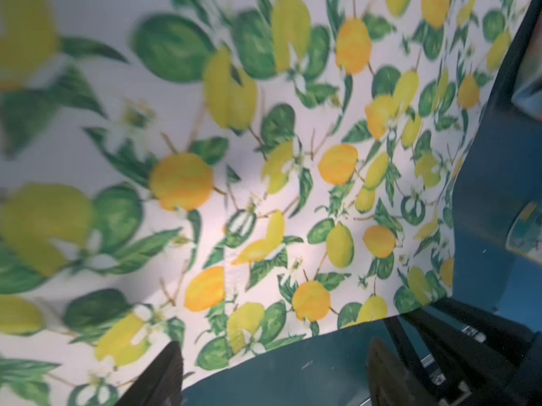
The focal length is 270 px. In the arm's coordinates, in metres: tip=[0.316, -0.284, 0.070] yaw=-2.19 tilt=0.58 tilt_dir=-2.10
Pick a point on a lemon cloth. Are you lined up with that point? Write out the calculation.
Lemon cloth: pixel (187, 113)
Where the gripper would land: (227, 261)
Gap right in the picture ~ -0.009 m
Gap up in the picture ~ 0.065 m
Picture right, in the arm's axes = (cos(yaw), sin(yaw)) = (cos(-2.19), sin(-2.19)) = (-0.580, -0.814)
Picture up, in the arm's axes = (-sin(yaw), cos(yaw)) = (0.814, -0.580)
Move = gap right * picture right + gap up * picture up = -0.009 * (-0.580, -0.814) + 0.065 * (0.814, -0.580) = (0.058, -0.030) m
New position = tip + move = (0.316, -0.284) + (0.058, -0.030) = (0.374, -0.314) m
Length of the move = sqrt(0.058**2 + (-0.030)**2) = 0.065 m
Lined up (within 0.02 m)? 0.065 >= 0.02, so no
